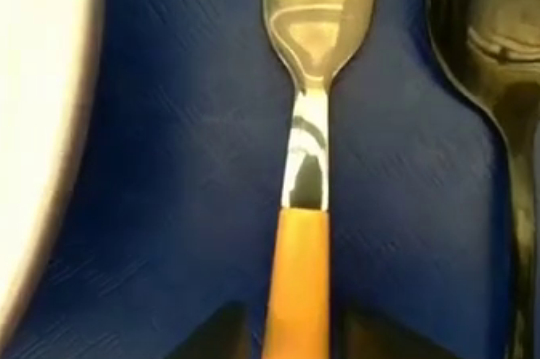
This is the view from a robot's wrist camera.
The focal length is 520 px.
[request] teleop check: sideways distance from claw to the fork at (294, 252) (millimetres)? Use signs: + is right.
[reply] -2
